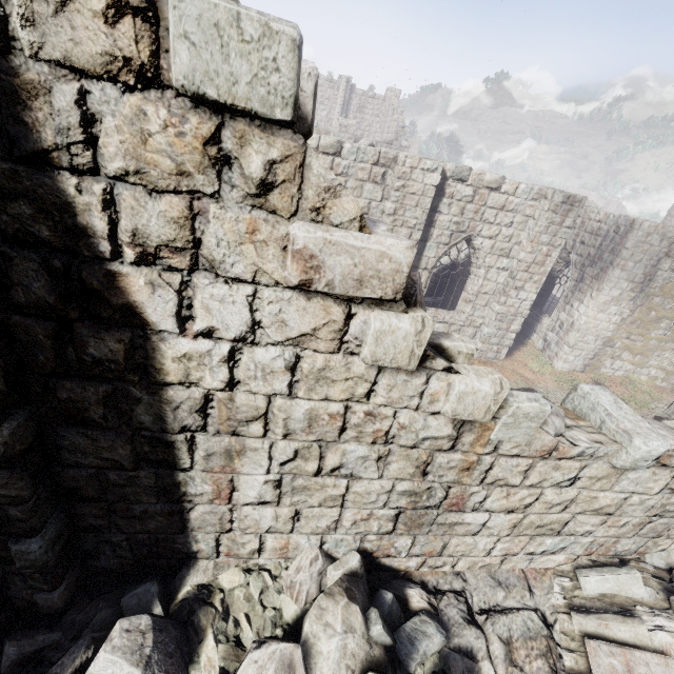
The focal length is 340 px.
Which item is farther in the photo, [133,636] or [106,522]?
[106,522]

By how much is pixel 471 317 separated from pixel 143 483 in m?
12.4

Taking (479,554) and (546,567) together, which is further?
(546,567)

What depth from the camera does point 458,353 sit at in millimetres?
3033

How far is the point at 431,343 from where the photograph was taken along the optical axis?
2977 millimetres

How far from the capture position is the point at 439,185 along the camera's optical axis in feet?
34.3

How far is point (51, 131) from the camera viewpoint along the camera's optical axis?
154cm

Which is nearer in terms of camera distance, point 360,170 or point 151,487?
point 151,487

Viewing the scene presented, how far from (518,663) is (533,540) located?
44.6 inches

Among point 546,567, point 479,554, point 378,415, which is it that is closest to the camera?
point 378,415

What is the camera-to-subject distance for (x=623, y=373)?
1452 cm

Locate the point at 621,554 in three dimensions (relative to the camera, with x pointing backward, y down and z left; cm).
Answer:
(-421, 272, -356)

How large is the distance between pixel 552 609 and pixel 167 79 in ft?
19.0

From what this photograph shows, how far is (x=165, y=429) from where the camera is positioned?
245cm

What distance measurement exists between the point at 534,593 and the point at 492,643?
0.89m

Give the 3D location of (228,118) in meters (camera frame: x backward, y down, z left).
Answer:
(-1.59, -1.03, 0.51)

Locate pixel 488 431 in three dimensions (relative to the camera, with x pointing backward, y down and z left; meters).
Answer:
(-2.85, 0.80, -1.28)

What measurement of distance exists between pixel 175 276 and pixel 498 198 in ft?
37.8

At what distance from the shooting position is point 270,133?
1.64 metres

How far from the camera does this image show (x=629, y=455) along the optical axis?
3.04 m

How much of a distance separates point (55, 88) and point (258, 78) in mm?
885

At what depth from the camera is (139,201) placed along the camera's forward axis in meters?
1.71

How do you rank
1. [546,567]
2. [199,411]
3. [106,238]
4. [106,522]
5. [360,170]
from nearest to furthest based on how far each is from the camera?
[106,238] → [199,411] → [106,522] → [546,567] → [360,170]
